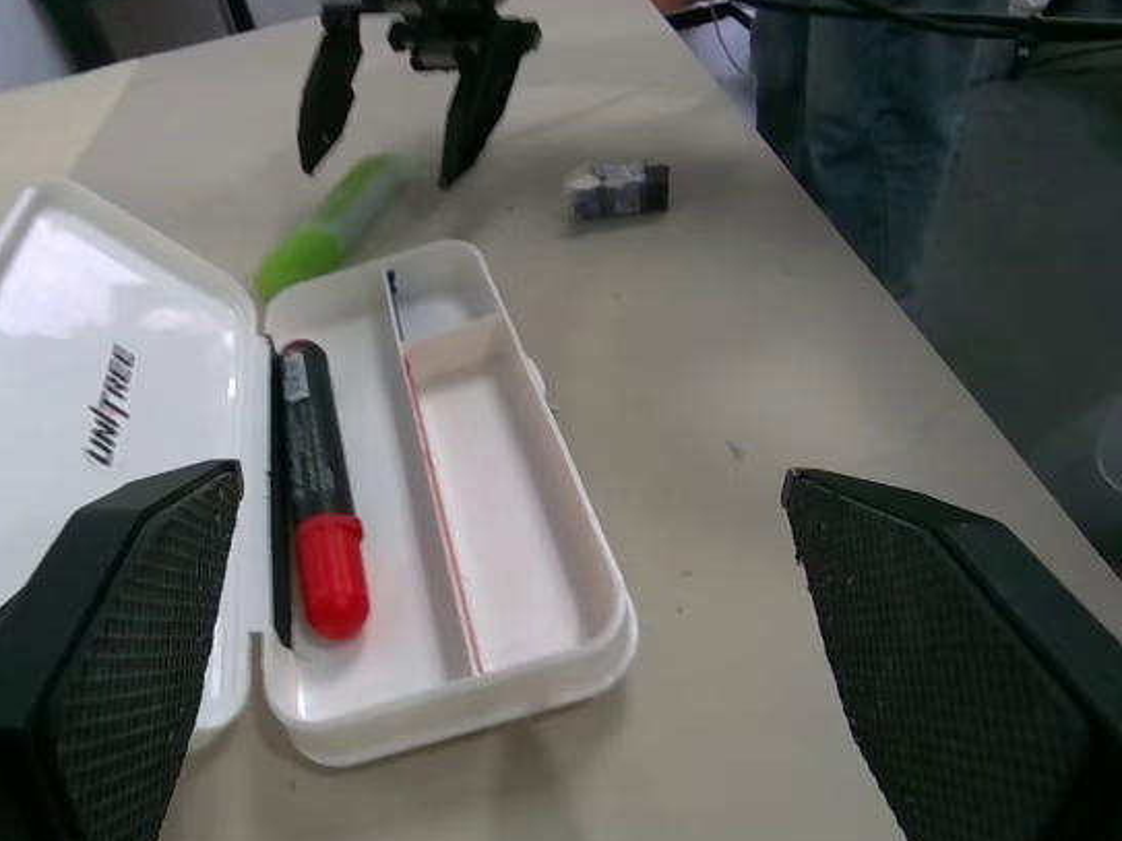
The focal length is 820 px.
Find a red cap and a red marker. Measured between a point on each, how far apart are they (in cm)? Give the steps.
Red cap: pixel (333, 583), depth ~ 22.1 cm
Red marker: pixel (329, 532), depth ~ 23.3 cm
Gap across the image ~ 1.3 cm
Depth gap = 23.3 - 22.1 = 1.2 cm
Straight-line distance = sqrt(gap across the image**2 + depth gap**2) = sqrt(1.3**2 + 1.2**2) = 1.8 cm
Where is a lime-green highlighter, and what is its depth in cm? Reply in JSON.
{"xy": [317, 251], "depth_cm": 36.9}
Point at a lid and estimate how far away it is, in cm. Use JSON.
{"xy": [96, 360], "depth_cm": 23.5}
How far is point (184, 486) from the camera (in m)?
0.087
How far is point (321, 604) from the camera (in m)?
0.217
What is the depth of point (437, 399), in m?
0.281
